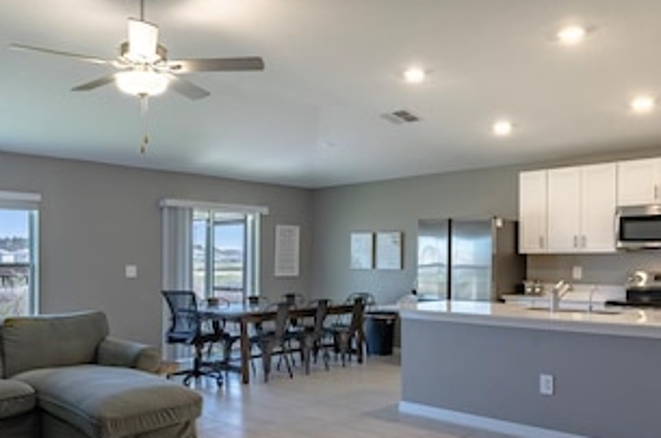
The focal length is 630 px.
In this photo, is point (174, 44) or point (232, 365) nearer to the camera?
point (174, 44)

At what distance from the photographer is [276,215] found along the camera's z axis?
9222mm

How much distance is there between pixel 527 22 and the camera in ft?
11.4

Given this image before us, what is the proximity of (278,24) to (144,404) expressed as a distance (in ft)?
7.24

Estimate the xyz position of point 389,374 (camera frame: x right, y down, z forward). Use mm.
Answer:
(640, 1769, 6993)

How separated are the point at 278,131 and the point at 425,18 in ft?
9.14

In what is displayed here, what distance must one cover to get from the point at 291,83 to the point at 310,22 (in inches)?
42.0

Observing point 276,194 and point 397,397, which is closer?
point 397,397

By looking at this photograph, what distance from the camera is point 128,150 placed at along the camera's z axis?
6.59m

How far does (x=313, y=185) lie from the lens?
9430mm

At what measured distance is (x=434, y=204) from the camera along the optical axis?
8394 millimetres

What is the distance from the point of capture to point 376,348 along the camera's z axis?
829 centimetres

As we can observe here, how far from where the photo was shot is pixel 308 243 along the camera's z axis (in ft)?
31.9

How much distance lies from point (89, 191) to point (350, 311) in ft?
11.1

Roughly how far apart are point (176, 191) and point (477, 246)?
3748 mm

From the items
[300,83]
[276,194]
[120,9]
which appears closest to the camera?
[120,9]

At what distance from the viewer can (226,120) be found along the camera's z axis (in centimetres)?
552

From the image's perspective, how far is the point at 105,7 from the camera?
124 inches

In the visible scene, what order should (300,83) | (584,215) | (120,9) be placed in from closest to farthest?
(120,9)
(300,83)
(584,215)

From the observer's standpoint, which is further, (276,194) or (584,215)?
(276,194)

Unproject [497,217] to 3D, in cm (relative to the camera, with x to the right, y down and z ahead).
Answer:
(184, 2, 726)

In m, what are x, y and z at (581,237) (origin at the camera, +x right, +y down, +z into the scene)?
(2.54, 0.22, 6.67)

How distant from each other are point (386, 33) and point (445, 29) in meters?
0.31
